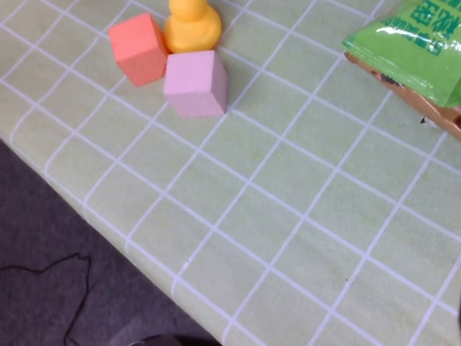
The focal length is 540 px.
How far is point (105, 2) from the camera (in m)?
0.487
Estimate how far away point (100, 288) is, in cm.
107.1
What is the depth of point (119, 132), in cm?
42.6
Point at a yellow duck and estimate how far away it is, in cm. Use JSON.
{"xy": [193, 28], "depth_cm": 41.9}
